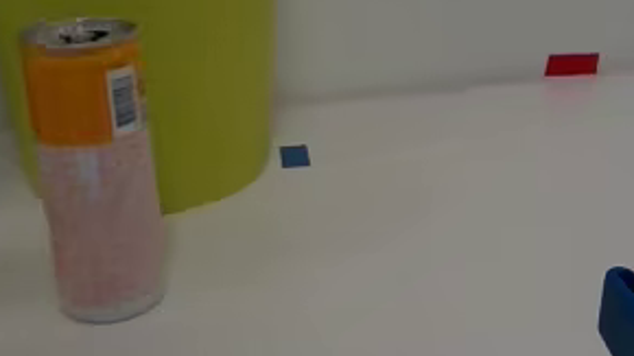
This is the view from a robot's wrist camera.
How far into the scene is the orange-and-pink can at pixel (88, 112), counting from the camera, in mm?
363 mm.
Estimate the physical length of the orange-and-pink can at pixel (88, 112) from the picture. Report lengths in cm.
14.0 cm.
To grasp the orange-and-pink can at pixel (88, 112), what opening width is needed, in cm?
4.9 cm.
